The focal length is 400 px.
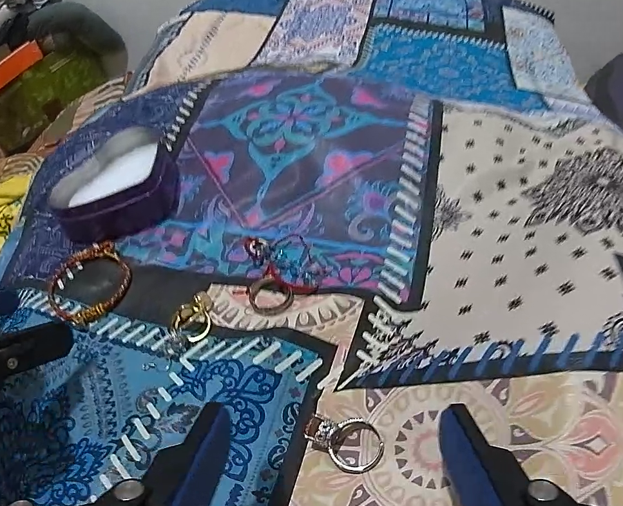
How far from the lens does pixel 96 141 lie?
323mm

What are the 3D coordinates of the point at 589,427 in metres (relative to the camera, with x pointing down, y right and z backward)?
(0.052, 0.089, -0.095)

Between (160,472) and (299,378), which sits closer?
(160,472)

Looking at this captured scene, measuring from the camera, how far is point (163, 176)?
0.248m

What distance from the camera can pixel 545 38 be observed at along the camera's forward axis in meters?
0.534

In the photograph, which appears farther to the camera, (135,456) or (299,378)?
(299,378)

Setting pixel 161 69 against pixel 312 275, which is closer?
pixel 312 275

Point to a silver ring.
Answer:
(354, 445)

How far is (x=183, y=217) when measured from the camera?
254 millimetres

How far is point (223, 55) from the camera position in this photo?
0.603 metres

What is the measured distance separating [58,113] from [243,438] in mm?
1412

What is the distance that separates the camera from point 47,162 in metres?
0.362

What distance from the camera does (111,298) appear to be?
0.209 m

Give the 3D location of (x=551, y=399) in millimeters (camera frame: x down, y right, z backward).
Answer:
(46, 79, -107)

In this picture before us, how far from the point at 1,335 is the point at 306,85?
0.936 feet

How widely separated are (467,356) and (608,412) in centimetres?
5.8

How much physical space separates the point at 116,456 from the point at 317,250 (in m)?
0.148

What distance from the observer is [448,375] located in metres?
0.136
